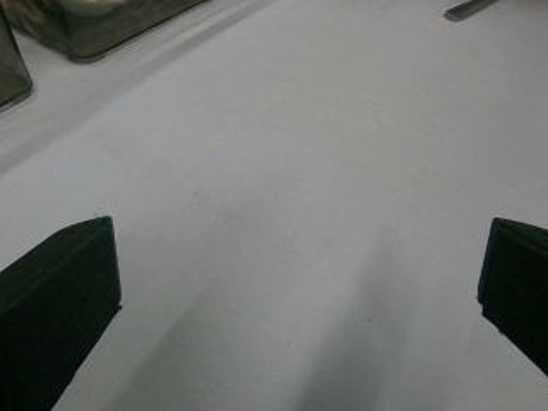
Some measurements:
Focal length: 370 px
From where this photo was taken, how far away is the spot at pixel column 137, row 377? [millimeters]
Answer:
Roughly 109 millimeters.
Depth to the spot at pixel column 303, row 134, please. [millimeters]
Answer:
185 millimeters from the camera.
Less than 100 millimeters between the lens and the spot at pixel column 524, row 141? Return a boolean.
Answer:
False
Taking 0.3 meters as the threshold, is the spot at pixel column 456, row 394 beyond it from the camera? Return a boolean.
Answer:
False
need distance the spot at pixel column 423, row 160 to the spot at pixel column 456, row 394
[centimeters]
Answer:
The distance is about 10.9 centimeters.
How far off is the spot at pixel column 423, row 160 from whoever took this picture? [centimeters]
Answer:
Maybe 18.7 centimeters.
